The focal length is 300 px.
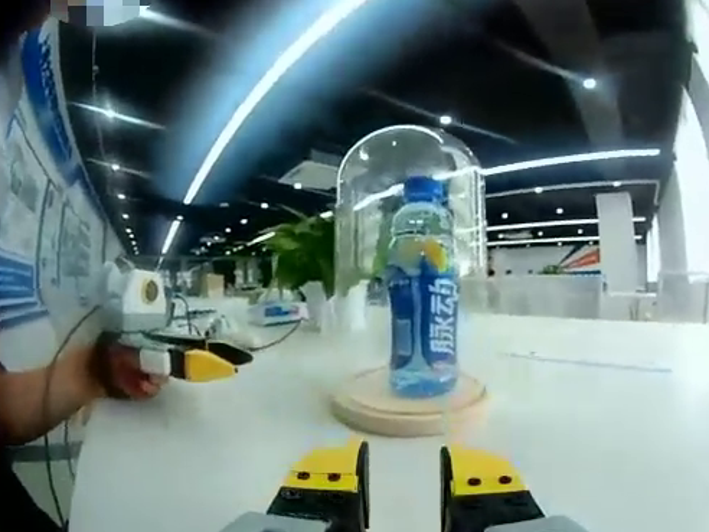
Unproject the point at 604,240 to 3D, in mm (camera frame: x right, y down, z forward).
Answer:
(3945, -538, 3676)

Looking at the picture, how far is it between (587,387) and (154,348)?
455mm

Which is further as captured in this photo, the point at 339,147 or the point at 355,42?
the point at 339,147

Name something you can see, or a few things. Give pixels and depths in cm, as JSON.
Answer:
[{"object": "dome", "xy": [409, 253], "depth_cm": 26.8}]

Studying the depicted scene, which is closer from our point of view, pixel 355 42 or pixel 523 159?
pixel 355 42

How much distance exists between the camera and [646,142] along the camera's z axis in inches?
88.33

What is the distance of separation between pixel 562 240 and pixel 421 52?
12.739 feet

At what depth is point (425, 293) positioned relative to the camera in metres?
0.261

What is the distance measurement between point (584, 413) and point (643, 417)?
2.43 inches

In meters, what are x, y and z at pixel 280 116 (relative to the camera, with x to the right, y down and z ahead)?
(-0.913, -1.736, 3.175)

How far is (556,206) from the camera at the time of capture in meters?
4.492

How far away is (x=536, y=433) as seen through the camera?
0.179 metres

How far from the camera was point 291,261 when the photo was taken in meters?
0.694

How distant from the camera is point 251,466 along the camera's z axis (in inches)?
6.35

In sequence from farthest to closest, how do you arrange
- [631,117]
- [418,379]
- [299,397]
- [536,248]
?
[536,248], [631,117], [299,397], [418,379]

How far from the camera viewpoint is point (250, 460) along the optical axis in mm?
169

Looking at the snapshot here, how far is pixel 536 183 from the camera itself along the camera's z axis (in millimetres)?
4029

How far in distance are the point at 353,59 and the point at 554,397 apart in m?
2.934
